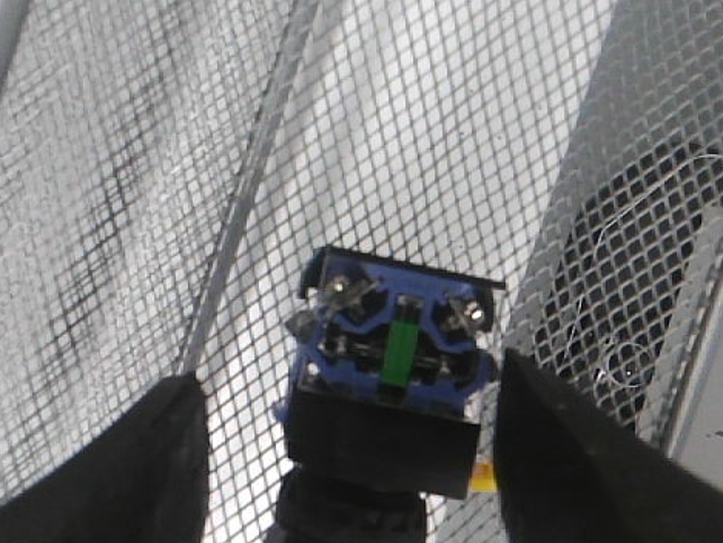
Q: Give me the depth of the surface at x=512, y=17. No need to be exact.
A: Approximately 25cm
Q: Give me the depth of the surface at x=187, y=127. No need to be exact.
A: Approximately 25cm
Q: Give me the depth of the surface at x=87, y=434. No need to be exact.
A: Approximately 25cm
